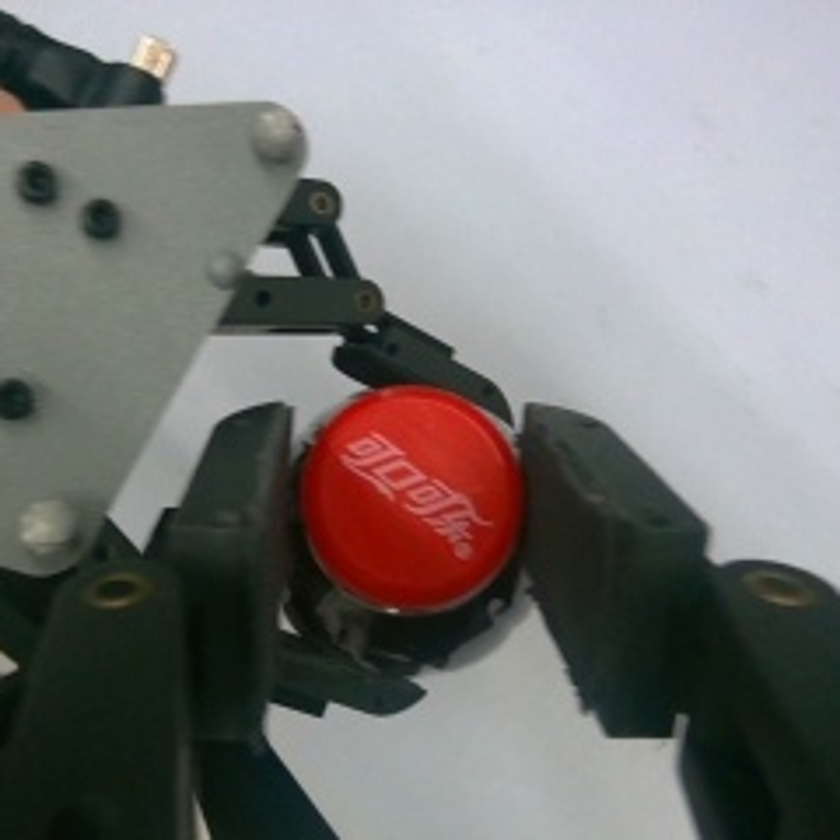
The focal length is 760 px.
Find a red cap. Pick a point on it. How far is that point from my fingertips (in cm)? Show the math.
Where the fingertips would meet: at (397, 477), depth: about 11.2 cm
Red cap: at (414, 488), depth: about 9.9 cm
Forward = object depth - fingertip depth = 9.9 - 11.2 = -1.3 cm
Right of the fingertips: about 0.1 cm
Down from the fingertips: about 0.0 cm
Straight-line distance = sqrt(forward^2 + right^2 + down^2) = sqrt((-1.3)^2 + 0.1^2 + 0.0^2) = 1.3 cm
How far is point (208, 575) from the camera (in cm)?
7.6
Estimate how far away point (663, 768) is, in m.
0.29
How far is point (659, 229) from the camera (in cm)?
32.8
